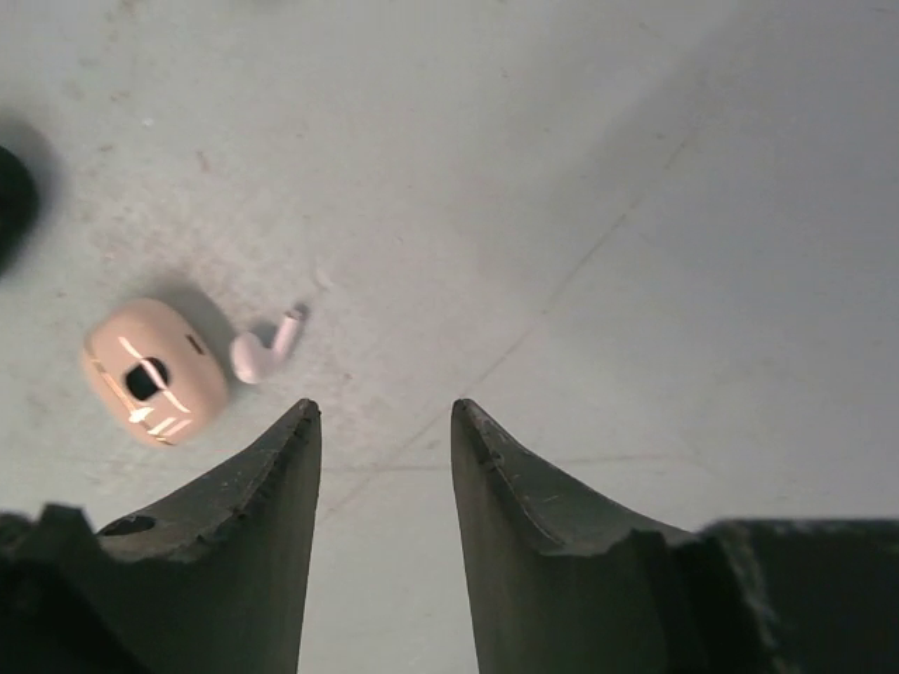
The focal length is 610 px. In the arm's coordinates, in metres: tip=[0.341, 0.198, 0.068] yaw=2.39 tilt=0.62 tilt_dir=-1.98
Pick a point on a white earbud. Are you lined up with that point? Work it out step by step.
White earbud: at (259, 361)
Going straight down, the gripper lands at: (426, 336)
Offset right in the image ≈ -0.063 m
Offset up in the image ≈ -0.013 m
Image right, in the arm's axes = (cos(yaw), sin(yaw)) = (cos(2.39), sin(2.39)) = (-0.731, 0.683)
Image up, in the arm's axes = (-sin(yaw), cos(yaw)) = (-0.683, -0.731)
Move = offset right × image right + offset up × image up = -0.063 × (-0.731, 0.683) + (-0.013) × (-0.683, -0.731) = (0.055, -0.034) m
New position = tip + move = (0.341, 0.198) + (0.055, -0.034) = (0.396, 0.164) m
Distance to move = √(0.055² + (-0.034)²) = 0.065 m
Lined up (within 0.02 m)? 0.065 ≥ 0.02, so no
